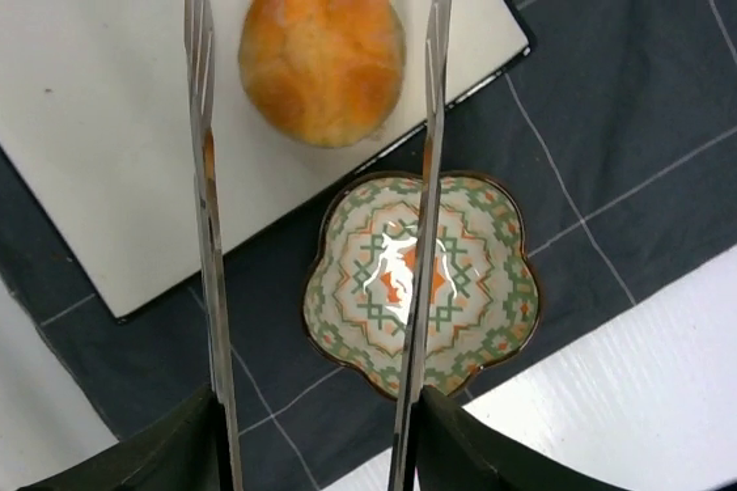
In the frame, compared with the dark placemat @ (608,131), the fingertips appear lower.
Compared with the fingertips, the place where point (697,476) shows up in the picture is lower.
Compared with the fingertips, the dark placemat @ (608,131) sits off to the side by 0.132m to the right.
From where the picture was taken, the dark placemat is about 0.232m away.
